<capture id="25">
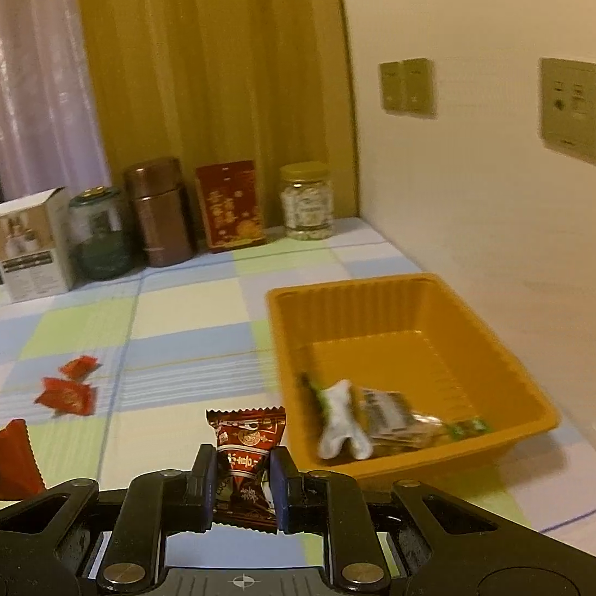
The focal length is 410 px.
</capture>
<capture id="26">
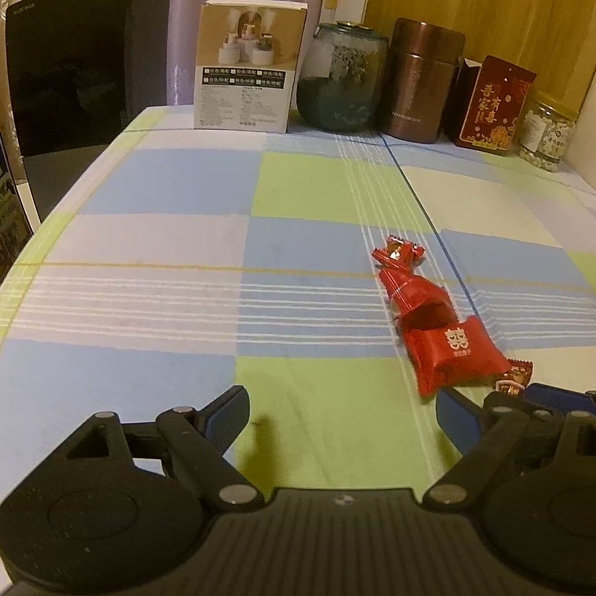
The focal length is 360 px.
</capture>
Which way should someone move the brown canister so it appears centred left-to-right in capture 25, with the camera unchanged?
right
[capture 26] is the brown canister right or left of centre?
right
